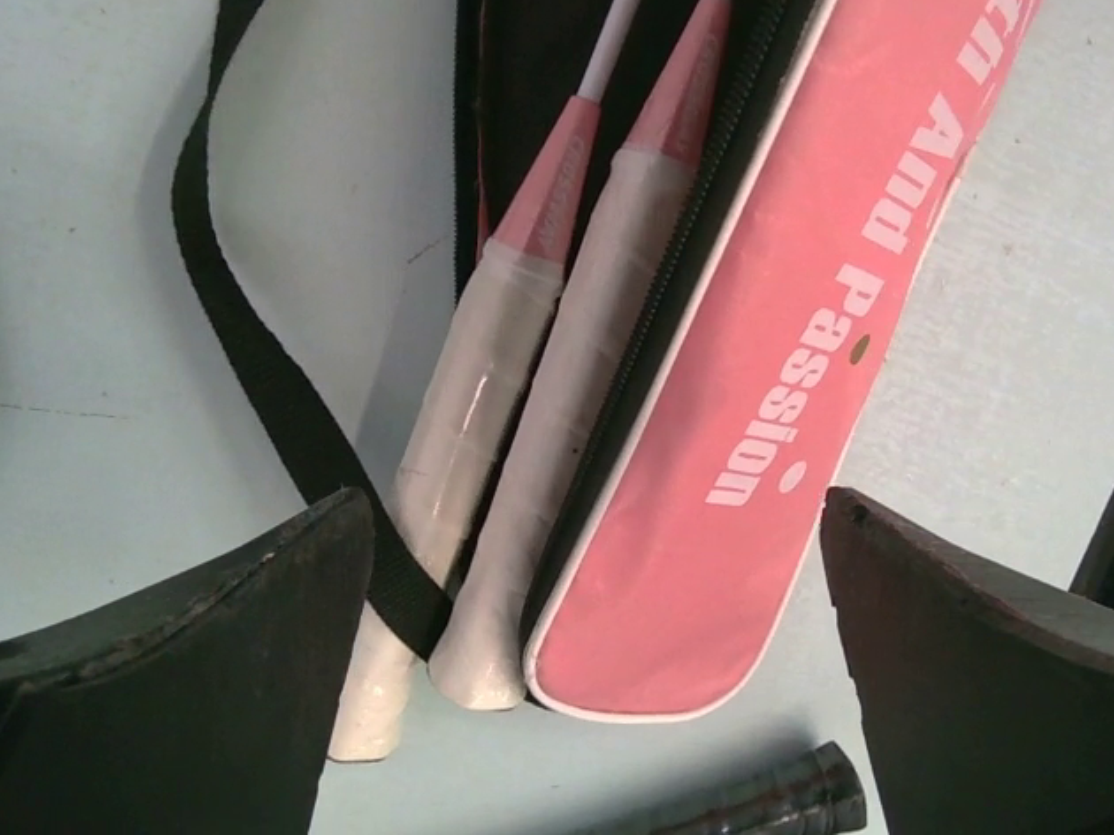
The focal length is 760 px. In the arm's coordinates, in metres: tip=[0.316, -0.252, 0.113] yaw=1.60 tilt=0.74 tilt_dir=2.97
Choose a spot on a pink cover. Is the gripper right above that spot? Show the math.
Pink cover: pixel (665, 604)
Spot straight below the gripper: (563, 448)
Gap right in the picture ≈ 0.028 m
Gap up in the picture ≈ -0.045 m
Picture right, in the arm's axes = (cos(yaw), sin(yaw)) = (cos(1.60), sin(1.60)) = (-0.029, 1.000)
Picture up, in the arm's axes = (-sin(yaw), cos(yaw)) = (-1.000, -0.029)
Move = gap right × picture right + gap up × picture up = 0.028 × (-0.029, 1.000) + (-0.045) × (-1.000, -0.029) = (0.044, 0.029) m
Goal = tip + move = (0.316, -0.252) + (0.044, 0.029) = (0.360, -0.223) m
Length of the move = √(0.044² + 0.029²) = 0.053 m
Lined up (within 0.02 m)? 0.053 ≥ 0.02, so no
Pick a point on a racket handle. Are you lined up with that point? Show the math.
Racket handle: pixel (478, 653)
Spot straight below the gripper: (563, 448)
Gap right in the picture ≈ -0.024 m
Gap up in the picture ≈ -0.059 m
Picture right, in the arm's axes = (cos(yaw), sin(yaw)) = (cos(1.60), sin(1.60)) = (-0.029, 1.000)
Picture up, in the arm's axes = (-sin(yaw), cos(yaw)) = (-1.000, -0.029)
Move = gap right × picture right + gap up × picture up = -0.024 × (-0.029, 1.000) + (-0.059) × (-1.000, -0.029) = (0.060, -0.022) m
Goal = tip + move = (0.316, -0.252) + (0.060, -0.022) = (0.376, -0.274) m
Length of the move = √(0.060² + (-0.022)²) = 0.064 m
Lined up (within 0.02 m)? 0.064 ≥ 0.02, so no
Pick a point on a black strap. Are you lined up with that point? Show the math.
Black strap: pixel (411, 604)
Spot straight below the gripper: (563, 448)
Gap right in the picture ≈ -0.042 m
Gap up in the picture ≈ -0.049 m
Picture right, in the arm's axes = (cos(yaw), sin(yaw)) = (cos(1.60), sin(1.60)) = (-0.029, 1.000)
Picture up, in the arm's axes = (-sin(yaw), cos(yaw)) = (-1.000, -0.029)
Move = gap right × picture right + gap up × picture up = -0.042 × (-0.029, 1.000) + (-0.049) × (-1.000, -0.029) = (0.050, -0.041) m
Goal = tip + move = (0.316, -0.252) + (0.050, -0.041) = (0.366, -0.293) m
Length of the move = √(0.050² + (-0.041)²) = 0.065 m
Lined up (within 0.02 m)? 0.065 ≥ 0.02, so no
